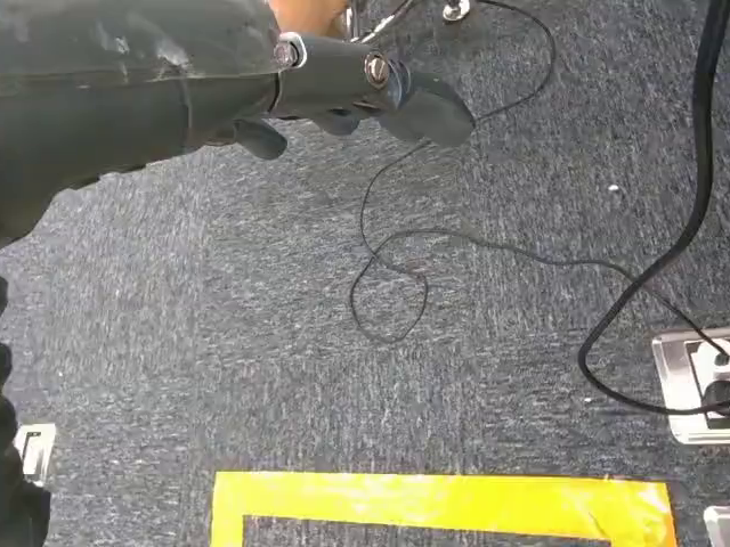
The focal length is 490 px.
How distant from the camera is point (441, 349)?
0.65m

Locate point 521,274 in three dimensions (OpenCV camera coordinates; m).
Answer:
(0.201, 0.001, 0.635)

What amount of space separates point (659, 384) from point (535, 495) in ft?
0.59

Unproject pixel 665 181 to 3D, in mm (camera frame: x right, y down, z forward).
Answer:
(361, -110, 594)

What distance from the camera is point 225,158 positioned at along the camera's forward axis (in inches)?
38.52

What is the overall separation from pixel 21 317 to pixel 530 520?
46.48 inches

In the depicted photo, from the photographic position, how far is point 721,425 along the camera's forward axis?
1.611ft

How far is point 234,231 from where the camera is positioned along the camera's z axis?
0.90 metres

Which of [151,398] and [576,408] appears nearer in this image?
[576,408]

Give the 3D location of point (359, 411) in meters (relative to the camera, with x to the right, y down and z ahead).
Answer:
(-0.008, 0.190, 0.670)

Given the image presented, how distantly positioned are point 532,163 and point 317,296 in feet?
1.21

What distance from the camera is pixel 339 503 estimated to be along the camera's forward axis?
64.1cm

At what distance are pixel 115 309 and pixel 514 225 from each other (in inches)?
31.12

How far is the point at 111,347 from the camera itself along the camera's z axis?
0.95m

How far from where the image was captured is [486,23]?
802mm

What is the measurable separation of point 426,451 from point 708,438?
0.982 ft

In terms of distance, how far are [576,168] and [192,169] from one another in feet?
2.44

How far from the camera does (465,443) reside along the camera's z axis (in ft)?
1.95

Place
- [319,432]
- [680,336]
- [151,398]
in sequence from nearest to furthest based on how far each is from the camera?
[680,336], [319,432], [151,398]

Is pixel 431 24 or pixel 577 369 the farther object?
pixel 431 24

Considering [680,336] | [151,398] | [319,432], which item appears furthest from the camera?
[151,398]

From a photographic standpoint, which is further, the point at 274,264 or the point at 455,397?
the point at 274,264

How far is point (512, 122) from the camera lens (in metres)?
0.72
